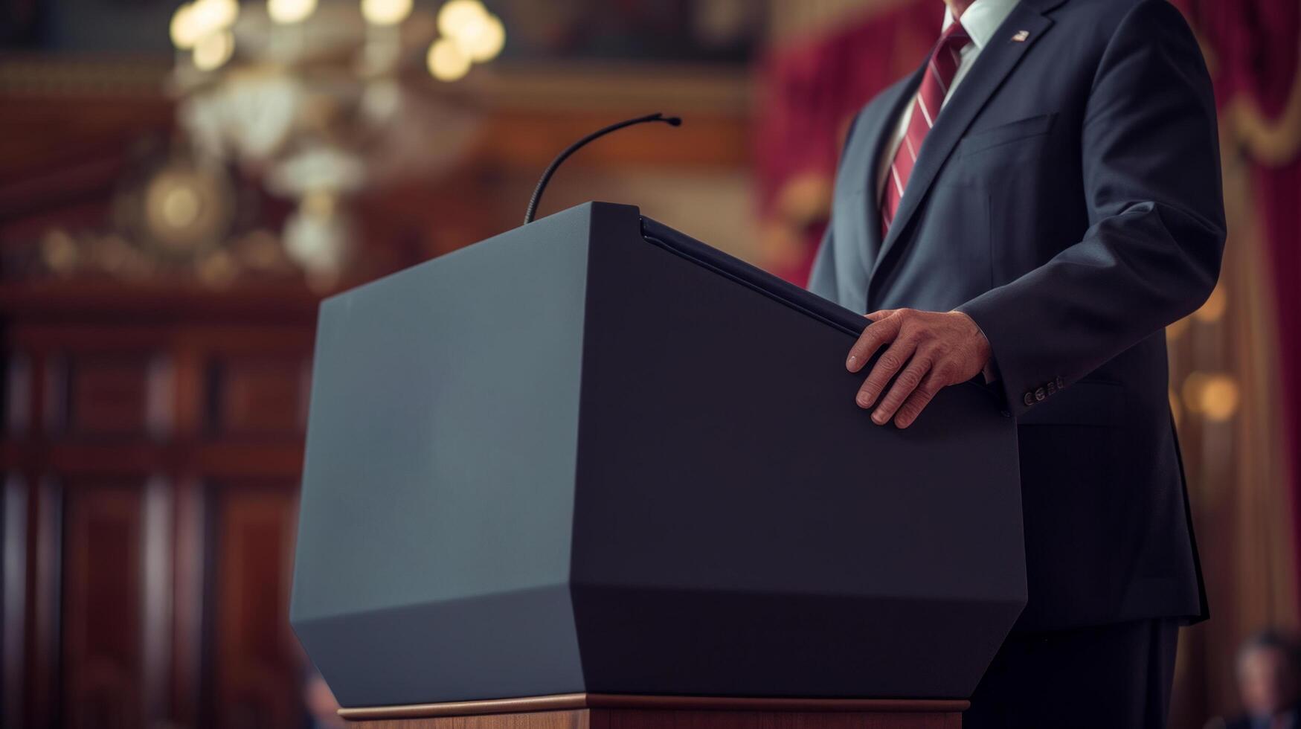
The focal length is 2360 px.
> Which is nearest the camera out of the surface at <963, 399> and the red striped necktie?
the surface at <963, 399>
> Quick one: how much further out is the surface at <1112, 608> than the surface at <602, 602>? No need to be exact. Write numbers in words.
forty-two centimetres
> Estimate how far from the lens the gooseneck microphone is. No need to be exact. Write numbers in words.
two hundred fifty centimetres
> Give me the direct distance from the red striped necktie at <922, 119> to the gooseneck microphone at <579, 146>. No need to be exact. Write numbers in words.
fifty-six centimetres
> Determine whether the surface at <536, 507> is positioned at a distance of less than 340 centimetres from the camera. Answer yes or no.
yes
